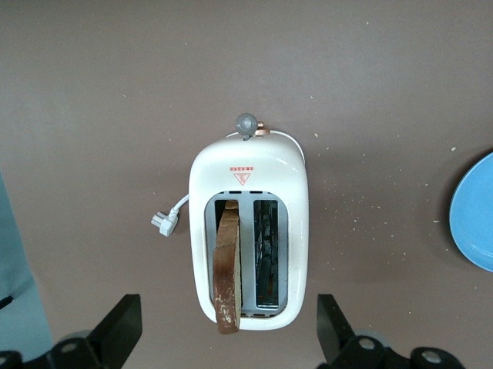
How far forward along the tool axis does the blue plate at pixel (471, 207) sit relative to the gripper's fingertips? 0.271 m
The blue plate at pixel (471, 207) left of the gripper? No
